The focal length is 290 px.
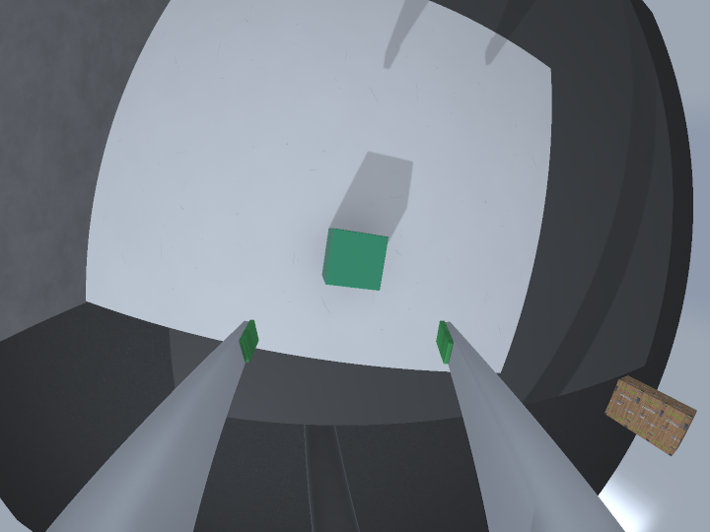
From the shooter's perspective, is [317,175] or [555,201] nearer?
[317,175]

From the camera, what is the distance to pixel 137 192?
0.192 metres

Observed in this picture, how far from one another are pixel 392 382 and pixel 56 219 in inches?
23.91

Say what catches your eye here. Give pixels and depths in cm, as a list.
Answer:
- cube [354, 259]: 19.5 cm

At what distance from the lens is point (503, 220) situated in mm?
256

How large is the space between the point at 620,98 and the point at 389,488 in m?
1.866

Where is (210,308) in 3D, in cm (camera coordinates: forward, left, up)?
(21.8, 12.0, -3.6)

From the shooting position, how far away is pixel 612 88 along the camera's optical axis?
27.3 centimetres

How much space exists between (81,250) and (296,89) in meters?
0.558

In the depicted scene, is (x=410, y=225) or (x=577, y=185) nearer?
(x=410, y=225)

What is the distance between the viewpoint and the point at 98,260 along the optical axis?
0.191m

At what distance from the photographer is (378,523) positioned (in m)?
1.341

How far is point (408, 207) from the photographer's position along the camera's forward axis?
0.237 meters

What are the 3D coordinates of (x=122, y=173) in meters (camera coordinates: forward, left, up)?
(0.186, 0.204, 0.081)

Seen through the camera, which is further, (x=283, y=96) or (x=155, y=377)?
(x=155, y=377)

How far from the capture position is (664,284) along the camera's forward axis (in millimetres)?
365

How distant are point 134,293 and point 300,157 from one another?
0.617 feet

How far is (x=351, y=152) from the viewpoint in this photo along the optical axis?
0.222 meters
